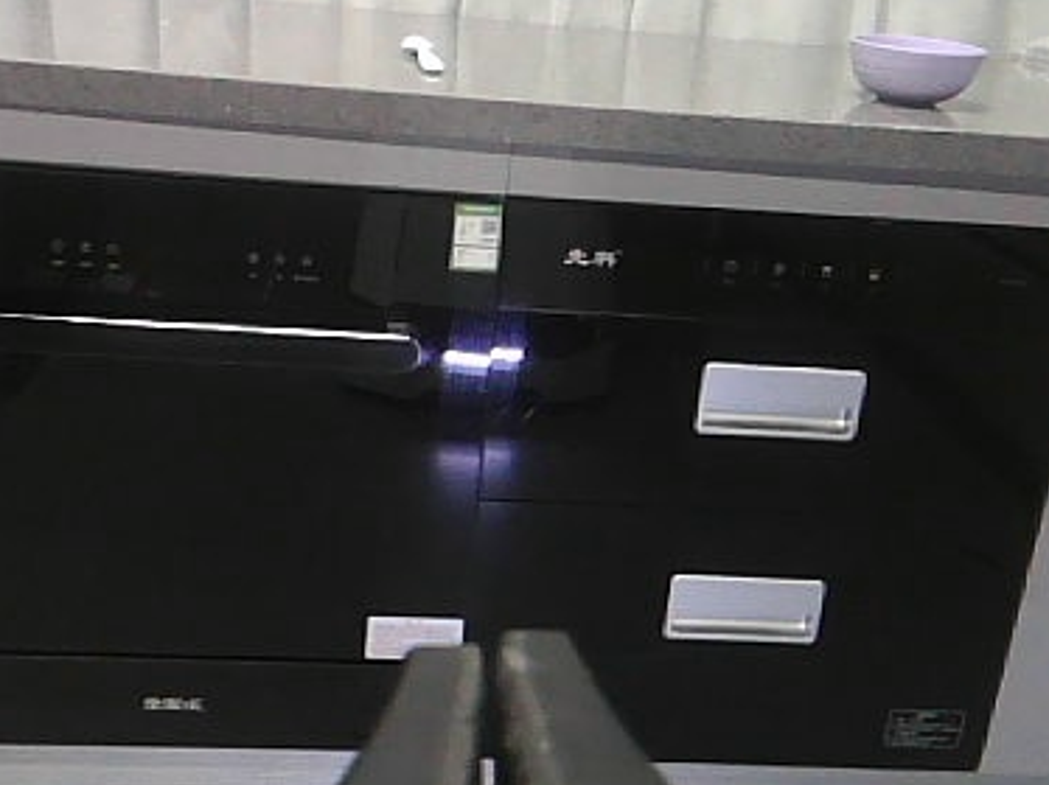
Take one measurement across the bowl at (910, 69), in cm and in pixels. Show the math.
True size ≈ 11.0 cm
Opposite edges: (854, 65), (971, 75)
Size in pixels = √((971 - 854)² + (75 - 65)²) = 117 px
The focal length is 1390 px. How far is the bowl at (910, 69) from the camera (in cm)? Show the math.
Distance from the camera = focal length × true size / size in pixels = 1390 × 11.0 / 117 = 130.7 cm
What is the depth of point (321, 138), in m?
1.23
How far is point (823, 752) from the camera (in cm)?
152.5
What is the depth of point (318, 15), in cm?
165.9
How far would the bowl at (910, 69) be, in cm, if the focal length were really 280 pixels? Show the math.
Distance from the camera = focal length × true size / size in pixels = 280 × 11.0 / 117 = 26.3 cm
